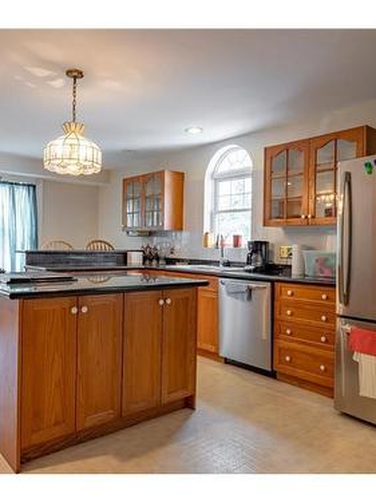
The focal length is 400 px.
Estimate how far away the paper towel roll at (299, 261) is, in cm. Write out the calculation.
Endpoints: (299, 244), (296, 277)
Physical size ≈ 30.2 cm
Apparent size = √((299 - 296)² + (277 - 244)²) = 33 px
Distance = focal length × physical size / apparent size = 400 × 30.2 / 33 = 366.1 cm
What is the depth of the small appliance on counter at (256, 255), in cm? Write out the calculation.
Endpoints: (257, 240), (257, 271)
Physical size ≈ 32.2 cm
Apparent size = 271 - 240 = 31 px
Distance = focal length × physical size / apparent size = 400 × 32.2 / 31 = 415.5 cm
